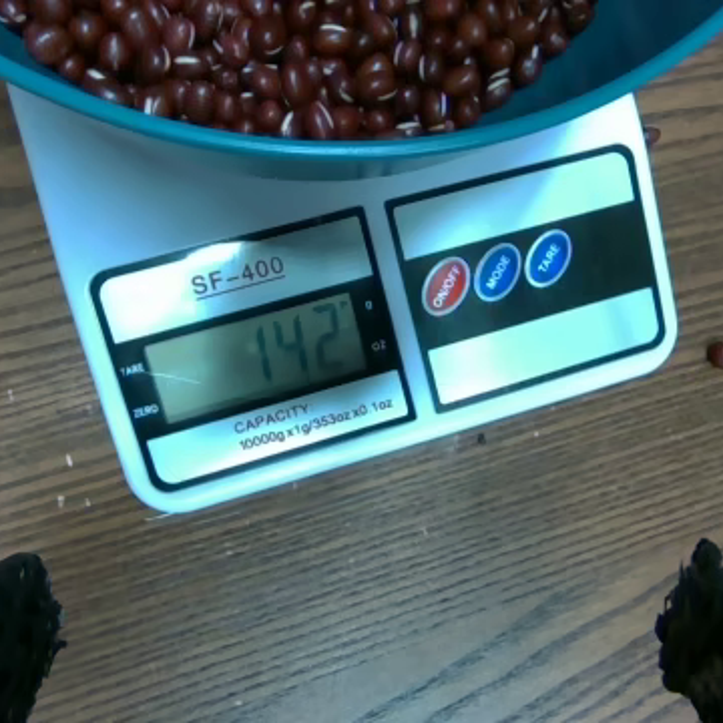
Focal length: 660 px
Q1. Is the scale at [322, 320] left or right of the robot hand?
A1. left

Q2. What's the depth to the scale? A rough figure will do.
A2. 16 cm

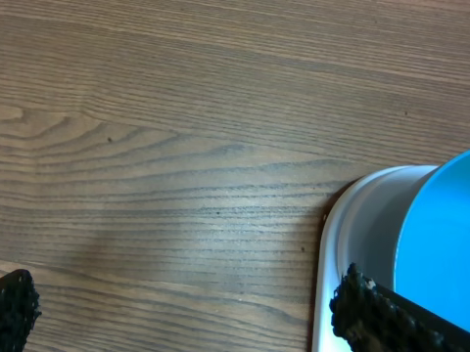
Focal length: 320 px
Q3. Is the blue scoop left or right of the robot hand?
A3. right

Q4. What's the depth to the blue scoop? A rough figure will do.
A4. 21 cm

